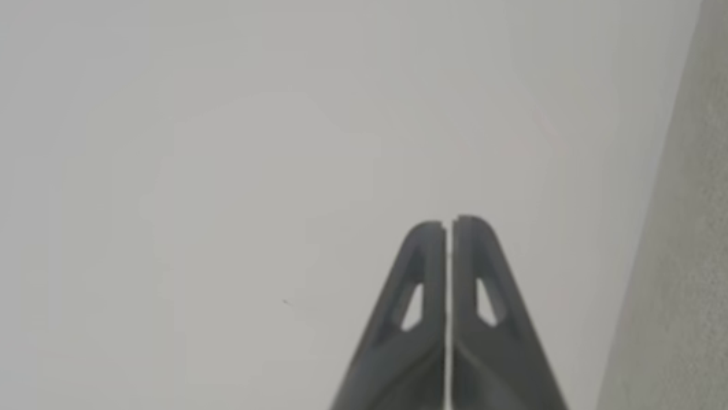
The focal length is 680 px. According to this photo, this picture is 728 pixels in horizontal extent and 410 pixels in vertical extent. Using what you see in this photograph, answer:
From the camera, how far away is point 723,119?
0.311 metres

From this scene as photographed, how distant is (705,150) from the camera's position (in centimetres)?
33.4

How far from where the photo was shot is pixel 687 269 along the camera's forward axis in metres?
0.354

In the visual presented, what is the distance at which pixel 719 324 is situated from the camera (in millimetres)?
309

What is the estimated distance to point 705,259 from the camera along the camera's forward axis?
329 millimetres

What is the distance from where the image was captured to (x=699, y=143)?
342 mm
